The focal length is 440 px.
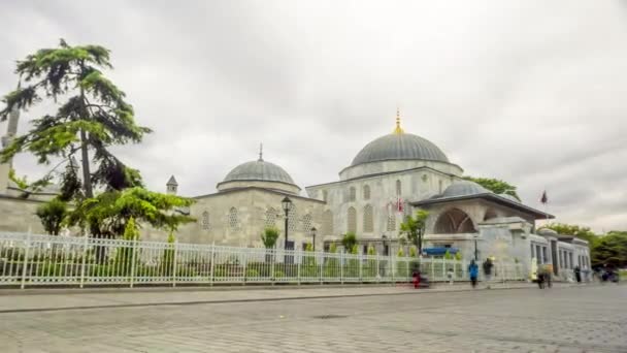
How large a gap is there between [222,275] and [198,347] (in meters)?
10.1

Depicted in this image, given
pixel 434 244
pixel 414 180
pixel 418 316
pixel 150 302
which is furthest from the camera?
pixel 414 180

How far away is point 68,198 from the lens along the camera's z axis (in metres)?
17.7

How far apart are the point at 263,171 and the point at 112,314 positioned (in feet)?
111

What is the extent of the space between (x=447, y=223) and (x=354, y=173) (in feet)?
30.3

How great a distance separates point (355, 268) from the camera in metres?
17.5

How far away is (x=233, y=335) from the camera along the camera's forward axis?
4363 mm

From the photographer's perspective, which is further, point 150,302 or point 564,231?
point 564,231

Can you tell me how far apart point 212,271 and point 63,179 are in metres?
8.51

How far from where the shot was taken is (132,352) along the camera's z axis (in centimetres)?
336

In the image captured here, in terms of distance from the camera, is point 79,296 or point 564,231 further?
point 564,231

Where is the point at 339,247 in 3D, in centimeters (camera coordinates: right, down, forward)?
(220, 591, 3697)

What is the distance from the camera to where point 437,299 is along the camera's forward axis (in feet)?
34.5

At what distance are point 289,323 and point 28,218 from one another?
27255 mm

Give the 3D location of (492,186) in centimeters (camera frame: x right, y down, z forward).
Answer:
(1920, 105, 4738)

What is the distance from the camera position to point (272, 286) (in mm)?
14406

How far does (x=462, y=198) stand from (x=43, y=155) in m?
25.9

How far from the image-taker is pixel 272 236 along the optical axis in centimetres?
2202

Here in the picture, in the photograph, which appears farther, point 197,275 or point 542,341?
point 197,275

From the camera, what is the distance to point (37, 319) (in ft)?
18.1

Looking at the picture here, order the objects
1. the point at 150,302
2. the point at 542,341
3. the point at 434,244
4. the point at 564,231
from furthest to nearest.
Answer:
the point at 564,231, the point at 434,244, the point at 150,302, the point at 542,341

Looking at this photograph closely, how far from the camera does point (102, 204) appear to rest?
15.6 m

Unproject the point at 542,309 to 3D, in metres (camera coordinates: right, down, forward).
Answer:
(4.18, 2.42, 8.05)
